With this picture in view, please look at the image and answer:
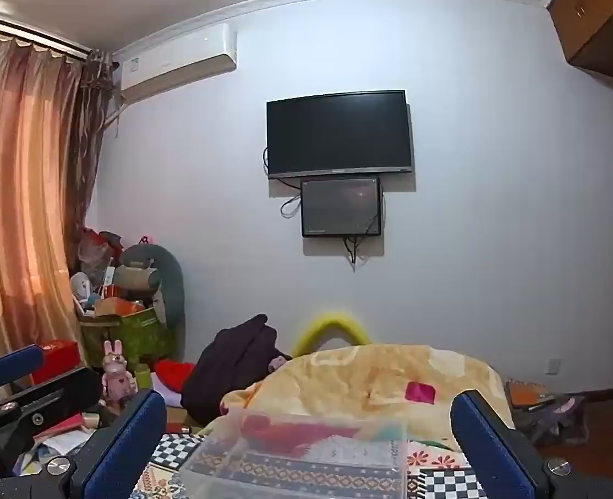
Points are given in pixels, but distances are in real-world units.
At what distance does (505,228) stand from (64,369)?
2081 mm

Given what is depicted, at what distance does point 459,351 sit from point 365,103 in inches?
53.74

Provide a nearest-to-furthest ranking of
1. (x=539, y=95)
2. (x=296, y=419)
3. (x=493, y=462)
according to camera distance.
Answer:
(x=493, y=462), (x=296, y=419), (x=539, y=95)

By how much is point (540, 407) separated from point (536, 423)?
0.079 meters

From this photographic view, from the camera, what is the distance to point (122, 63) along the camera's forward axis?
6.624ft

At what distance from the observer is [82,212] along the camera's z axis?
1.966 m

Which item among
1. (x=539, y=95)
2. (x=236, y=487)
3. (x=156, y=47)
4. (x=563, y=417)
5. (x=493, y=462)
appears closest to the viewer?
(x=493, y=462)

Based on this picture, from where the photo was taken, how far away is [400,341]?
168.4 cm

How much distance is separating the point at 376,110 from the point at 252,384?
137.4cm

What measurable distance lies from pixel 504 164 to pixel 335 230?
960mm

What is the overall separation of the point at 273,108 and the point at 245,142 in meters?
0.259

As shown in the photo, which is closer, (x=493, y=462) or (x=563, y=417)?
(x=493, y=462)

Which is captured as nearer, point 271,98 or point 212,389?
point 212,389

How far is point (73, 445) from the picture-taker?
675mm

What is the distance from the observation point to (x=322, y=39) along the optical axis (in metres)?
1.713

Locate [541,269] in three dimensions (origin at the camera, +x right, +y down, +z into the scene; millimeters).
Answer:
(1231, 56, 1481)

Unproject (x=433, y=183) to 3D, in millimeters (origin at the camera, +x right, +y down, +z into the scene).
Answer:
(630, -347, 1614)

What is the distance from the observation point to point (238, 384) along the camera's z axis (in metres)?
0.964

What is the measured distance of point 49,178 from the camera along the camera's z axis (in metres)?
1.613

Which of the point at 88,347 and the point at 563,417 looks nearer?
the point at 563,417

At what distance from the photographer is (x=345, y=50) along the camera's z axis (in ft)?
5.527

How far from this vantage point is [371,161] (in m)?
1.614

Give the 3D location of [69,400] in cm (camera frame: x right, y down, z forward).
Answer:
(-10.2, 6.0, 10.8)
